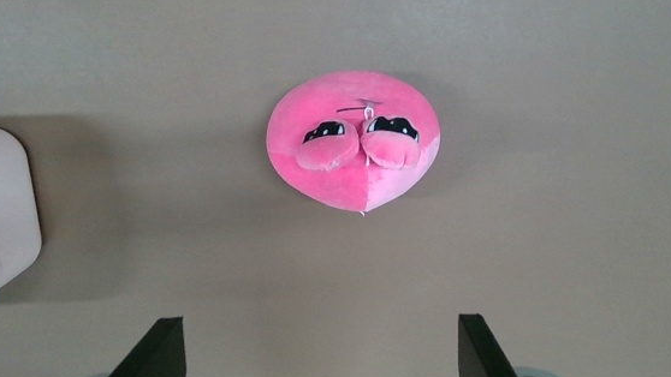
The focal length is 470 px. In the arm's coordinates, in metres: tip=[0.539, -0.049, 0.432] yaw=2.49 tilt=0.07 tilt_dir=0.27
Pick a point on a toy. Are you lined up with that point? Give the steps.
Toy: pixel (352, 151)
Going straight down, the gripper lands at: (351, 165)
Error right in the picture ≈ 0.003 m
Error up in the picture ≈ 0.017 m
Picture right, in the arm's axes = (cos(yaw), sin(yaw)) = (cos(2.49), sin(2.49)) = (-0.795, 0.606)
Picture up, in the arm's axes = (-sin(yaw), cos(yaw)) = (-0.606, -0.795)
Move = error right · picture right + error up · picture up = 0.003 · (-0.795, 0.606) + 0.017 · (-0.606, -0.795) = (-0.013, -0.012) m
Target = tip + move = (0.539, -0.049) + (-0.013, -0.012) = (0.526, -0.061) m
Distance to move = √((-0.013)² + (-0.012)²) = 0.018 m
Lined up (within 0.02 m)? 0.018 < 0.02, so yes
